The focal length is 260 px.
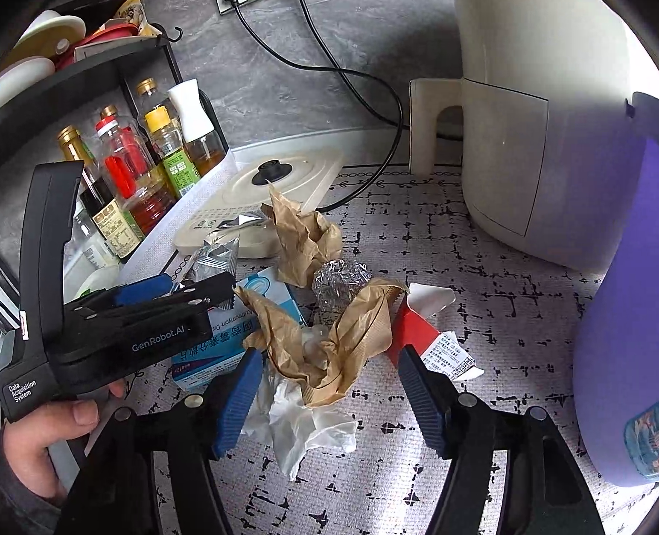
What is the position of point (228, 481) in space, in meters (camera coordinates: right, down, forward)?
(-0.062, 0.130, 0.111)

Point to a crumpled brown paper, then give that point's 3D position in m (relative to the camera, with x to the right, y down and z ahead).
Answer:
[342, 347], at (0.006, 0.040, 0.126)

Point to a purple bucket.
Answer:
(619, 330)

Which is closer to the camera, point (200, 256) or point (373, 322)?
point (373, 322)

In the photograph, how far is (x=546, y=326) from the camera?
0.453 feet

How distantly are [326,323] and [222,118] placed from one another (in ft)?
1.366

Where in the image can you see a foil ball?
(340, 279)

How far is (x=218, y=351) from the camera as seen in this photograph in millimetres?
158

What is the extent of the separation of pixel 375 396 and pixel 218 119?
1.573 ft

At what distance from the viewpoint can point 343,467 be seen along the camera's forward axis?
0.112m

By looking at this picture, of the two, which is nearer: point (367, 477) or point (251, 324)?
point (367, 477)

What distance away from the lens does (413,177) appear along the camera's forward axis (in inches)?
12.33

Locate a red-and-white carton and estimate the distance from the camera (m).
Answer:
(419, 330), 0.127 m

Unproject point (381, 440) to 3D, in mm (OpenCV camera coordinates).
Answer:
(29, 94, 119)

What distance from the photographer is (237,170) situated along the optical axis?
42.8 cm

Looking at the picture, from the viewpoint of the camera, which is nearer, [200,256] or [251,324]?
[251,324]

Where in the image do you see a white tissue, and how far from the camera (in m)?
(304,420), 0.123 m

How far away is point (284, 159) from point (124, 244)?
11.33 inches

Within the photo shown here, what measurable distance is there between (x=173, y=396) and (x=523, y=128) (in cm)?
31.9

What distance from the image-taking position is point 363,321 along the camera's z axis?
0.400 ft

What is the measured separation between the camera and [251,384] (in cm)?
9.7

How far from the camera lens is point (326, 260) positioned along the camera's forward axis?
0.583 ft

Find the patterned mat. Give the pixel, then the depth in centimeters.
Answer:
(415, 479), 9.9 centimeters
